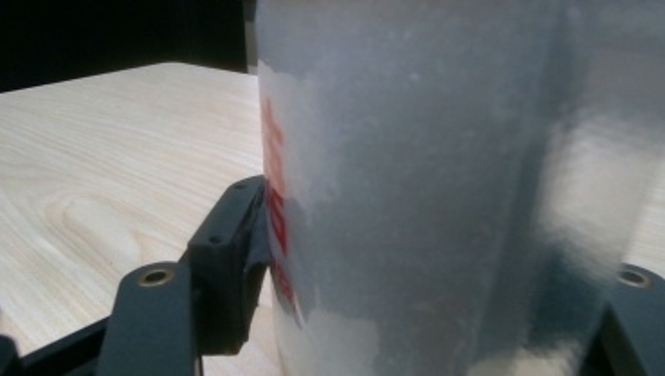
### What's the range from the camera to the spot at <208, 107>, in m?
Seen from the camera, the spot at <208, 107> lies at a depth of 0.440 metres.

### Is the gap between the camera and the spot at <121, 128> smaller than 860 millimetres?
Yes

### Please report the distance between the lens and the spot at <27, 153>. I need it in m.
The spot at <27, 153> sits 0.337 metres from the camera.

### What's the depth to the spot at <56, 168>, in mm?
The range from the camera to the spot at <56, 168> is 312 millimetres.

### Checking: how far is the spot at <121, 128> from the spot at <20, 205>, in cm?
The spot at <121, 128> and the spot at <20, 205> are 14.5 centimetres apart.

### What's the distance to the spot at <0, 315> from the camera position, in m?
The spot at <0, 315> sits 0.175 metres from the camera.

